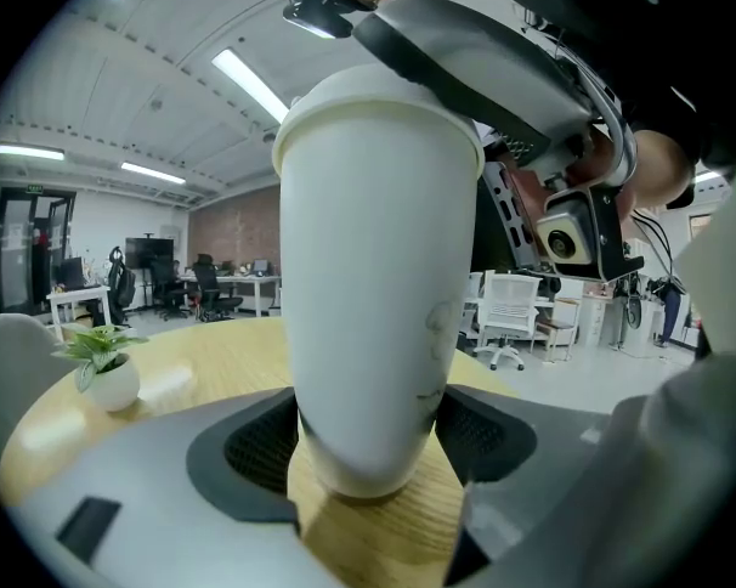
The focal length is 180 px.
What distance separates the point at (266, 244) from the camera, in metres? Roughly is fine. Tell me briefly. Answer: Approximately 3.3 m.
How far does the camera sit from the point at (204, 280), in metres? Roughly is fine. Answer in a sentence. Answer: I'd estimate 2.2 m.
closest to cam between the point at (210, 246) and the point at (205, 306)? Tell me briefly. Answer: The point at (205, 306), by the look of it.
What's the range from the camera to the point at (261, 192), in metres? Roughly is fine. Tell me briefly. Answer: 3.2 m, roughly.
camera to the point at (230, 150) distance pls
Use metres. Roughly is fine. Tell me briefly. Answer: About 2.2 m.
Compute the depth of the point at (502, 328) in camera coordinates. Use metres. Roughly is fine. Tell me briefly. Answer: Close to 1.5 m.
